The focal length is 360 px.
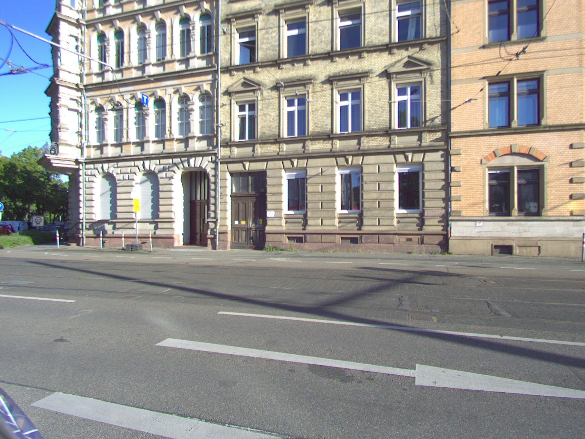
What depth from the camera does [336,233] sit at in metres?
16.8

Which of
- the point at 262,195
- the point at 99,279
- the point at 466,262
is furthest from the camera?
the point at 262,195

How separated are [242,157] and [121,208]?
7869 mm

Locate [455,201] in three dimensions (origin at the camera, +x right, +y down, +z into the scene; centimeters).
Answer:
(686, -72, 1536)

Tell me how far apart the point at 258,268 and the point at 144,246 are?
1067cm

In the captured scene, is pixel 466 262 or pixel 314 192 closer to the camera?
pixel 466 262

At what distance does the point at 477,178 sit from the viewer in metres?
15.1

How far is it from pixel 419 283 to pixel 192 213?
14.8 meters

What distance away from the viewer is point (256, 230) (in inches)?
725

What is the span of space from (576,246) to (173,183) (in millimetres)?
18336

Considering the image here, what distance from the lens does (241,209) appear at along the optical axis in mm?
18692

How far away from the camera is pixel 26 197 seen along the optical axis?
57715mm

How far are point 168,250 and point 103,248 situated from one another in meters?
4.37

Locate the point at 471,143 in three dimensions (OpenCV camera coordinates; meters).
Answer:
(7.44, -3.04, 15.17)

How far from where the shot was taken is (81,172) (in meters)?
21.3

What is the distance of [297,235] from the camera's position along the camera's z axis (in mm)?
17466

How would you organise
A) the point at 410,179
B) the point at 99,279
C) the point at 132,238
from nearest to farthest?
the point at 99,279, the point at 132,238, the point at 410,179

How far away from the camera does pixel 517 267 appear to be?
1197 cm

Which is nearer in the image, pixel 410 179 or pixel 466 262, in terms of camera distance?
pixel 466 262

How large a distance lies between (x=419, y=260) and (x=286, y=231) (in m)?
6.25

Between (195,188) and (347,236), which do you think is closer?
(347,236)

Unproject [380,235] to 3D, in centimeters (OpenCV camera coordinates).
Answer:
(392, 70, 1631)

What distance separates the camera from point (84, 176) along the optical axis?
2137 centimetres
